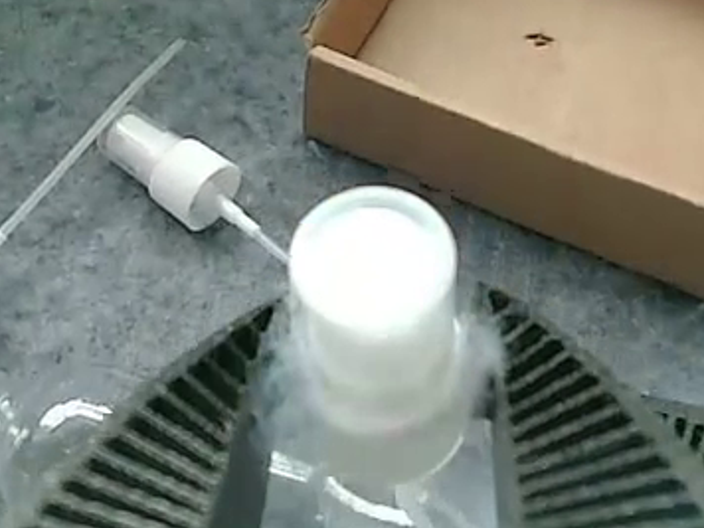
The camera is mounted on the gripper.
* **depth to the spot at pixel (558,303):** 0.28 meters
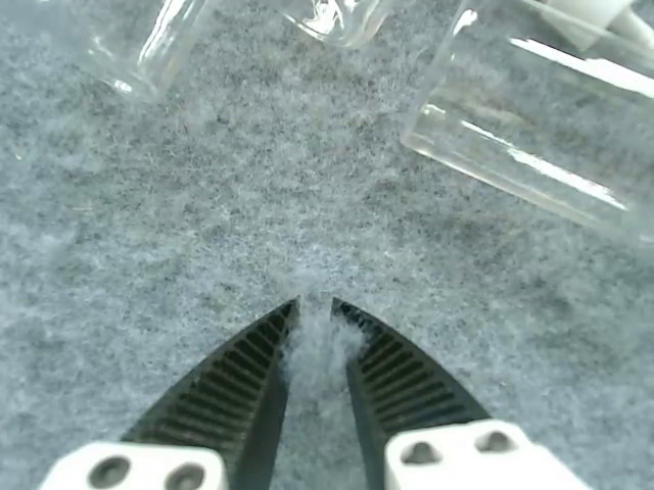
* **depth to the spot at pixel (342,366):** 0.13 meters
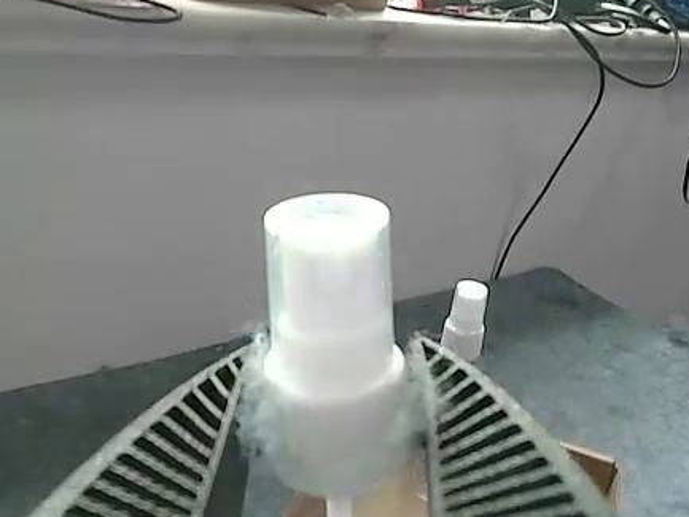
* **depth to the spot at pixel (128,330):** 0.54 meters
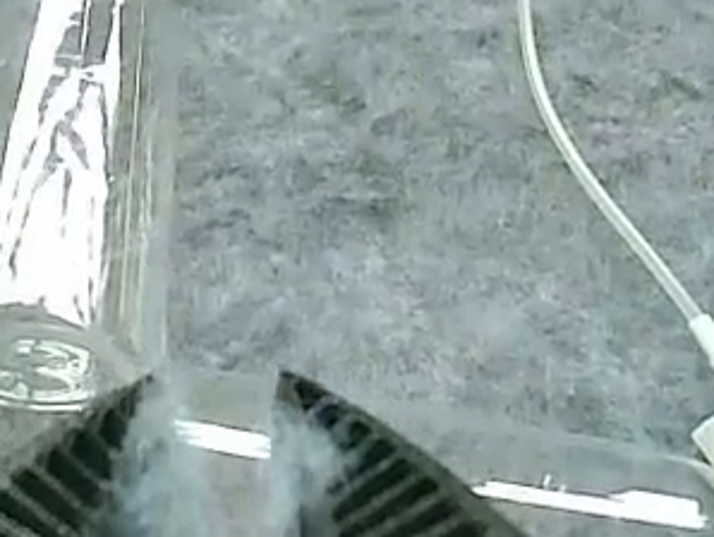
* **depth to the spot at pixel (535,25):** 0.25 meters
